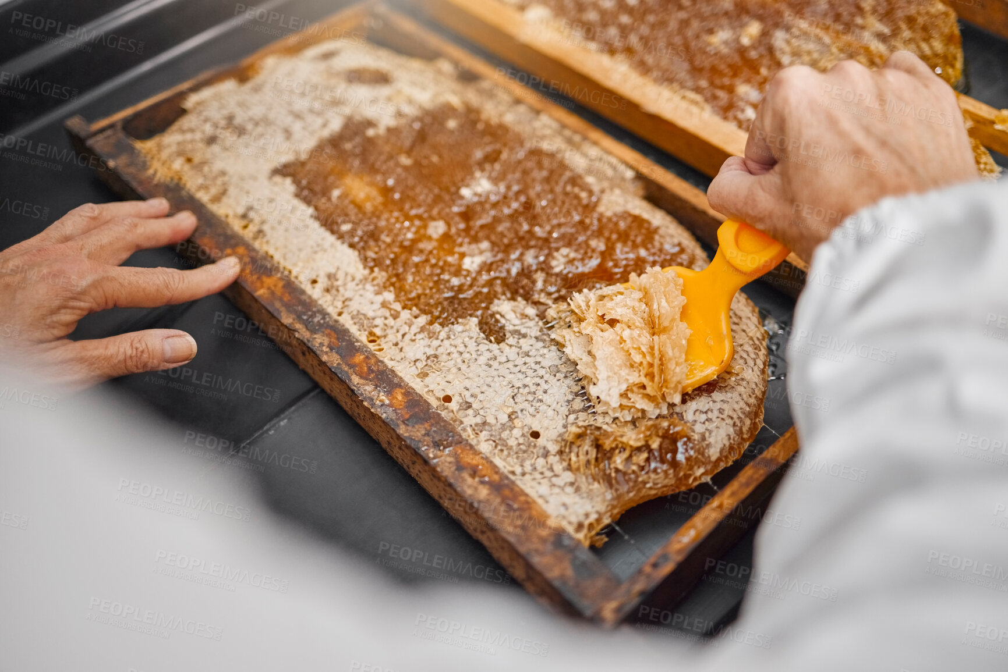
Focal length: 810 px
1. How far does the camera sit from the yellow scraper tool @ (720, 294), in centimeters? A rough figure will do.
Estimated at 41cm.
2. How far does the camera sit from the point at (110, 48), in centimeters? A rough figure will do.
Estimated at 56cm.
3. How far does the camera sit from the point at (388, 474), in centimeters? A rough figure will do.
Estimated at 44cm.
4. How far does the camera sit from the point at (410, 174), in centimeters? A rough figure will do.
Estimated at 51cm.
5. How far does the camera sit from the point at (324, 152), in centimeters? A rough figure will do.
Estimated at 52cm.
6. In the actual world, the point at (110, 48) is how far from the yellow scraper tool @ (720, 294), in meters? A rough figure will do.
That's roughly 0.45m.
